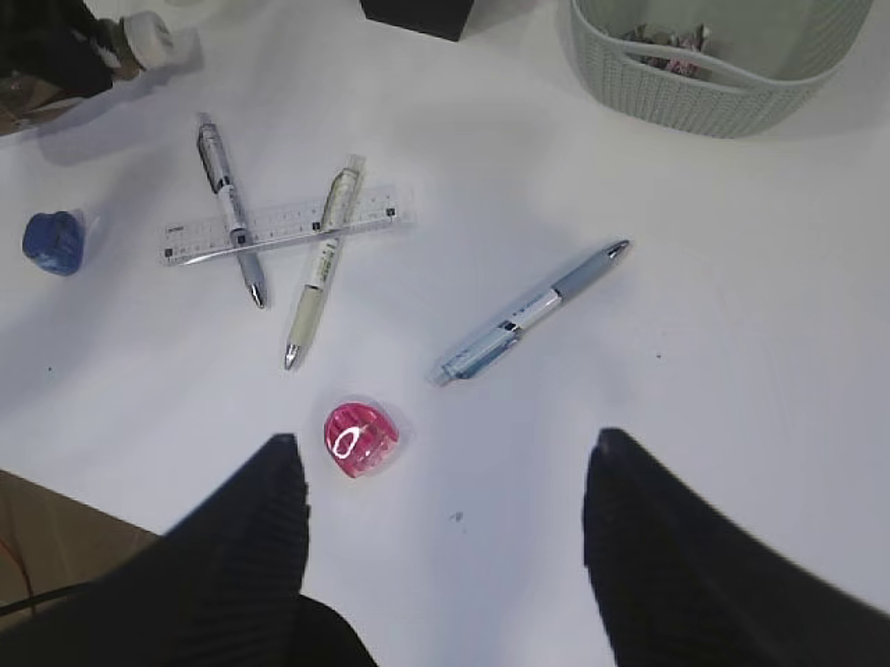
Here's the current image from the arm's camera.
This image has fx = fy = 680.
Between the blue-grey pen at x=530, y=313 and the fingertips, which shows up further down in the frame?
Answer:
the fingertips
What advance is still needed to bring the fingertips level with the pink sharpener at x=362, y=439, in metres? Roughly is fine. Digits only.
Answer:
0.23
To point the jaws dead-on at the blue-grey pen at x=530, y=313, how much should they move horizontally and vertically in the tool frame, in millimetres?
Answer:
59 right, then 102 down
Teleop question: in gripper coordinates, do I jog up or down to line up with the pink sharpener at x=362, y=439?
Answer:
down
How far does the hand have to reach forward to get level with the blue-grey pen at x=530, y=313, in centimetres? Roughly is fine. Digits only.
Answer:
27
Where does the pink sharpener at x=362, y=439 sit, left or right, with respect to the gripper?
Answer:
left
